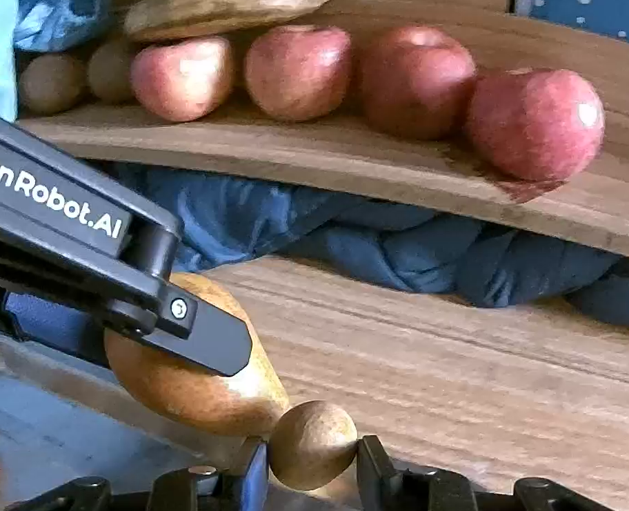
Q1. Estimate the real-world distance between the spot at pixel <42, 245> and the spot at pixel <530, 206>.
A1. 21 cm.

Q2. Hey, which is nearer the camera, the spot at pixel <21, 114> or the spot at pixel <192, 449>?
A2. The spot at pixel <192, 449>.

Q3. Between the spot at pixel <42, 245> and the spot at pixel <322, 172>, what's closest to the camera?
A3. The spot at pixel <42, 245>.

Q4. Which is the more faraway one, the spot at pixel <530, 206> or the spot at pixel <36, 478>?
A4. The spot at pixel <530, 206>.

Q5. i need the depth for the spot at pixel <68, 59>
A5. 35 cm.

